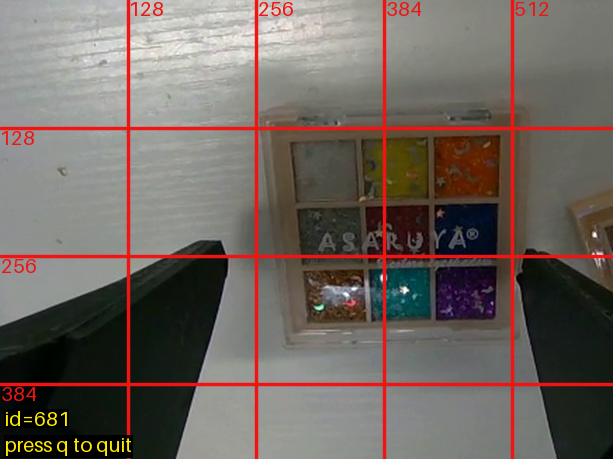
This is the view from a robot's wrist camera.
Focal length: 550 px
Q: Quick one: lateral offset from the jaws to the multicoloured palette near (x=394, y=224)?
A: 7 mm right.
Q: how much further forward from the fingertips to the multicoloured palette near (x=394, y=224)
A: 11 mm.
